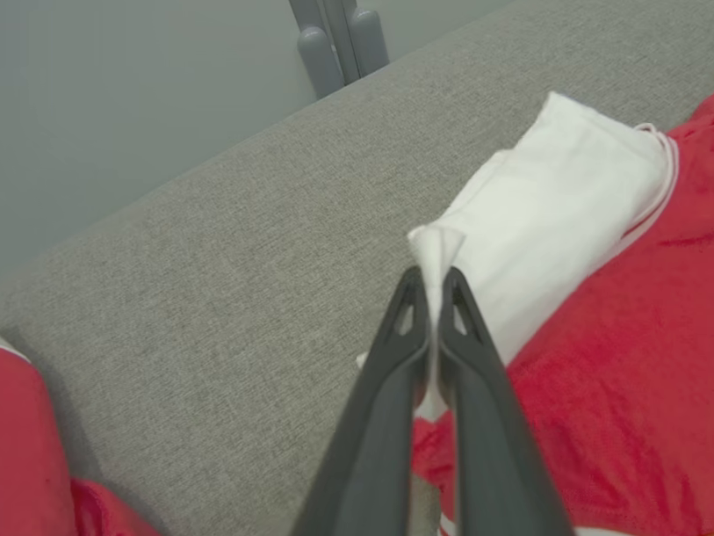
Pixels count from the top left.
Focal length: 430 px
(1) Looking at this photo, what's the depth of the spot at pixel (2,501)?
A: 34 cm
B: 8 cm
C: 16 cm
Solution: C: 16 cm
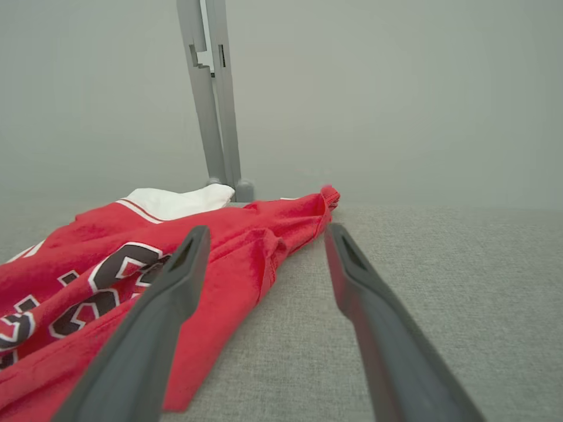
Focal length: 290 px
(2) Looking at this photo, what's the depth of the spot at pixel (32,94)?
A: 118 cm
B: 54 cm
C: 25 cm
D: 255 cm
Solution: B: 54 cm
